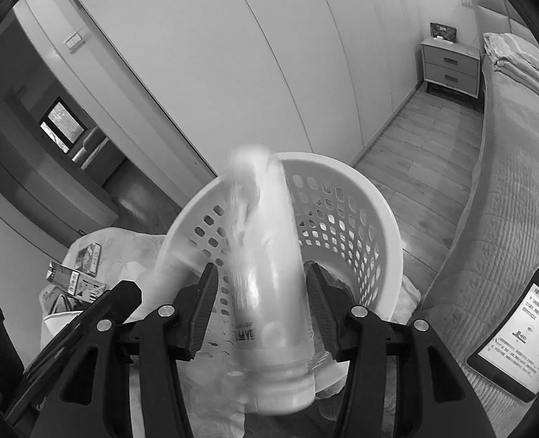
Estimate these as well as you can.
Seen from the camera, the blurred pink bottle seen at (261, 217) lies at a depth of 11 cm.
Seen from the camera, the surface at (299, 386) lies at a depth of 8 cm.
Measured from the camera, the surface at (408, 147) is 101 cm away.
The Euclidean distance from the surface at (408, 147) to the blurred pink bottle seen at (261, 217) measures 126 cm.
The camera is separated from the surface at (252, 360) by 8 cm.
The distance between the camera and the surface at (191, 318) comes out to 7 cm.
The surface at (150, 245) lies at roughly 29 cm from the camera.
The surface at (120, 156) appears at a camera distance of 293 cm.
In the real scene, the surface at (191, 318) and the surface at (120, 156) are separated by 392 cm, point to point.
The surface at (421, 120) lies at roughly 106 cm from the camera.
